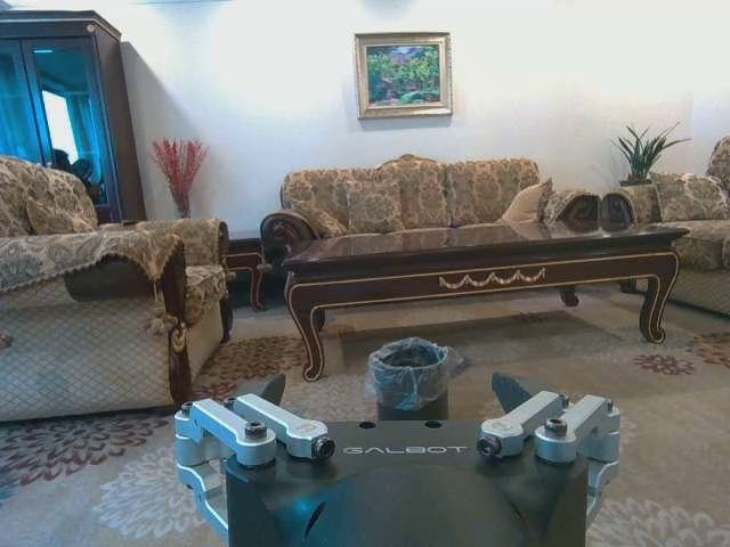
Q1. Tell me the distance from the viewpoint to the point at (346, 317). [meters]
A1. Roughly 2.75m from the viewpoint.

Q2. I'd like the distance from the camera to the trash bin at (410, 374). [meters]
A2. Approximately 1.21m.

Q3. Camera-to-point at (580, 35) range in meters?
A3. The point at (580, 35) sits about 3.76m away.

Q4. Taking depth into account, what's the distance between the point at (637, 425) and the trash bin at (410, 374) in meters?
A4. They're about 0.73m apart.

